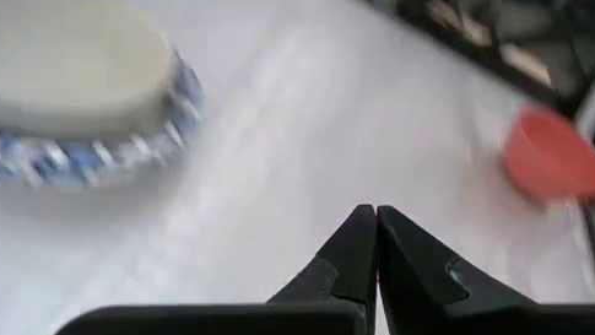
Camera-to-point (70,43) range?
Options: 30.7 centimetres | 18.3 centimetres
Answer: 30.7 centimetres
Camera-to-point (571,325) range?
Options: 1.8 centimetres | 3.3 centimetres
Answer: 3.3 centimetres
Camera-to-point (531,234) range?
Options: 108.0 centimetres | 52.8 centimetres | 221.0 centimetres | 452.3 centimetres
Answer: 52.8 centimetres
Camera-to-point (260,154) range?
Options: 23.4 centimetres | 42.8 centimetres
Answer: 42.8 centimetres
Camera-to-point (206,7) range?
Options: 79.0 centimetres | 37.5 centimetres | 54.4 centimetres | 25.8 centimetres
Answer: 54.4 centimetres
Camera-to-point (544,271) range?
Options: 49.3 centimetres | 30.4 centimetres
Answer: 49.3 centimetres
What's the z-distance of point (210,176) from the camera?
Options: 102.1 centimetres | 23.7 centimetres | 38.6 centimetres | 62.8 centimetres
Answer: 38.6 centimetres
